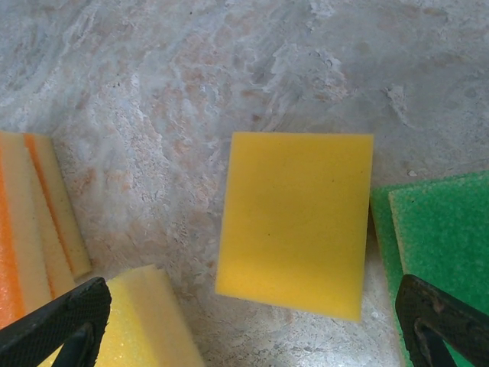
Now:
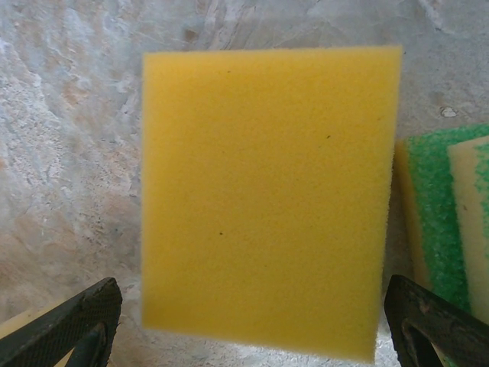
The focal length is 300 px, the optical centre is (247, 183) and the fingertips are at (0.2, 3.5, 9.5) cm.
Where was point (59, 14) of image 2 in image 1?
[179, 101]
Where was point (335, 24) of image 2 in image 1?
[343, 118]
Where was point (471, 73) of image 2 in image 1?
[425, 151]
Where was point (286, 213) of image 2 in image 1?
[308, 224]
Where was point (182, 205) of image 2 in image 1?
[245, 214]
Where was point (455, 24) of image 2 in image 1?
[415, 122]
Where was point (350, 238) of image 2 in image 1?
[344, 240]
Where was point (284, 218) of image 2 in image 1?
[306, 226]
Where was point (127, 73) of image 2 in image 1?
[215, 137]
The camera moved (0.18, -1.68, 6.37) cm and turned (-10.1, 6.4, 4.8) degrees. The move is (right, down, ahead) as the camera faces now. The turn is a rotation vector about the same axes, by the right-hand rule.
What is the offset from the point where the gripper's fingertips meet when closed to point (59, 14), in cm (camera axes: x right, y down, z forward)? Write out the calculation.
Same point in image 1: (179, 101)
Lens distortion: small
With the camera's turn undone = (179, 101) rotated by (10.1, -6.4, -4.8) degrees = (127, 45)
Parallax in x = 127 - 59 = 68 px
Pixels from centre = 127 - 247 = -120 px
Depth = (focal length · move right - pixels from centre · move ahead) / parallax = (300 · 0.18 - (-120) · 6.37) / 68 = (54 - (-764.4)) / 68 = 818.4 / 68 = 12.0 cm
Right of the camera ≈ -7.6 cm
Down from the camera ≈ -6.9 cm
From the fingertips = (right, down, depth) - fingertips = (-7.6, -6.9, 12.0) - (0.2, 3.5, 9.5) = (-7.8, -10.4, 2.5) cm
If I closed now, would that point be between the fingertips? no
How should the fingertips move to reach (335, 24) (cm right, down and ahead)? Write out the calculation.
Same point in image 1: (343, 118)
Lens distortion: small
With the camera's turn undone = (343, 118) rotated by (10.1, -6.4, -4.8) degrees = (303, 56)
Parallax in x = 303 - 335 = -32 px
Pixels from centre = 303 - 247 = 56 px
Depth = (focal length · move right - pixels from centre · move ahead) / parallax = (300 · 0.18 - 56 · 6.37) / (-32) = (54 - 356.72) / (-32) = -302.72 / (-32) = 9.5 cm
Right of the camera = (x - centre x) · depth / focal length = (335 - 247) · 9.5 / 300 = 2.8 cm
Down from the camera = (y - centre y) · depth / focal length = (24 - 183) · 9.5 / 300 = -5.0 cm
From the fingertips = (right, down, depth) - fingertips = (2.8, -5.0, 9.5) - (0.2, 3.5, 9.5) = (2.6, -8.5, 0.0) cm
If I closed now, would that point be between the fingertips? no
